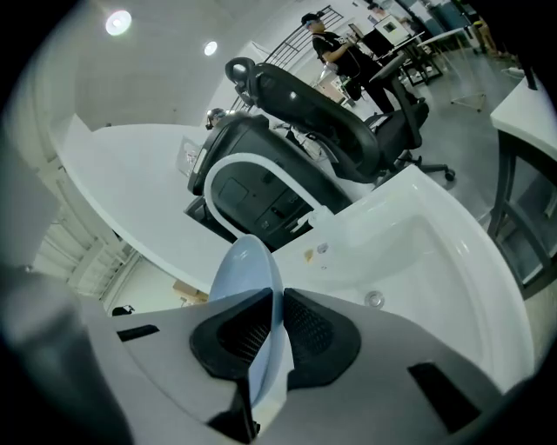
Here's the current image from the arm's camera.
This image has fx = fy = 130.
1. If I drew a straight line from point column 337, row 151 to the drain seen at column 373, row 301, how long would it be? Measure in mm. Format: JSON
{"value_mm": 634}
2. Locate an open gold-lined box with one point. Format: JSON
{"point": null}
